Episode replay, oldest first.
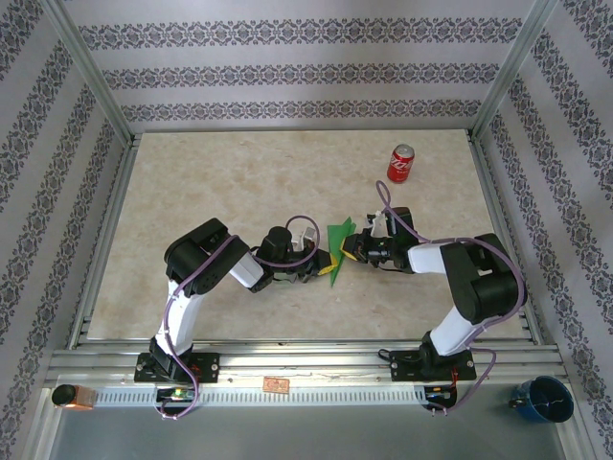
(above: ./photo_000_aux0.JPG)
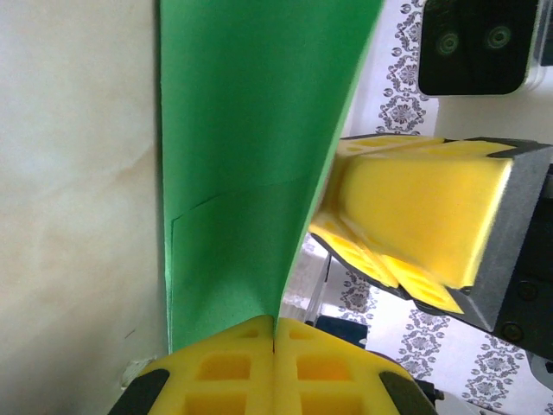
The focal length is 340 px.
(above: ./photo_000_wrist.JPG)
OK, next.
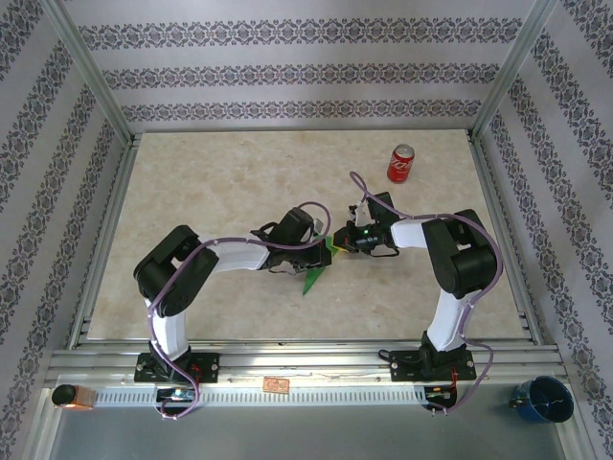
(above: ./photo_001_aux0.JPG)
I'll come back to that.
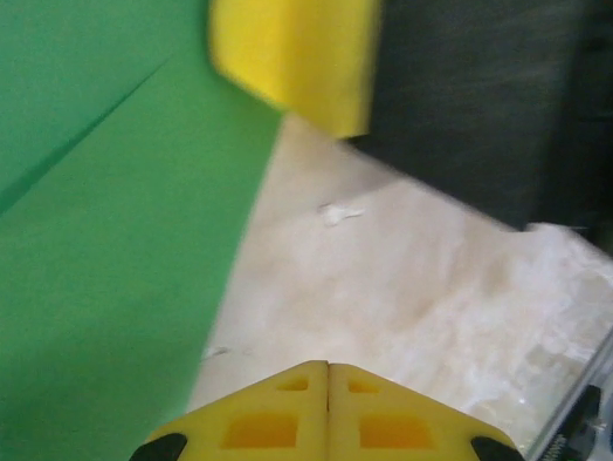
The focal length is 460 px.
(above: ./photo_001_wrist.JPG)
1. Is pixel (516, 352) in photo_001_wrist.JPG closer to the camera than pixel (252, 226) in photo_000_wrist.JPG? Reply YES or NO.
NO.
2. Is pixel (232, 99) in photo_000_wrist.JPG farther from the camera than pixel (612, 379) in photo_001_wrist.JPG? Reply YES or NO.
NO.
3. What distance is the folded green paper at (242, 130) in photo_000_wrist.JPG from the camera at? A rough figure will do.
~7 cm.
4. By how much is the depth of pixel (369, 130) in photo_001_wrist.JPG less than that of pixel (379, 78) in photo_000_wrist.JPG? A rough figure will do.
46 cm.
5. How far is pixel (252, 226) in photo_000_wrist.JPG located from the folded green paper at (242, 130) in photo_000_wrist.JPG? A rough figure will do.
~2 cm.
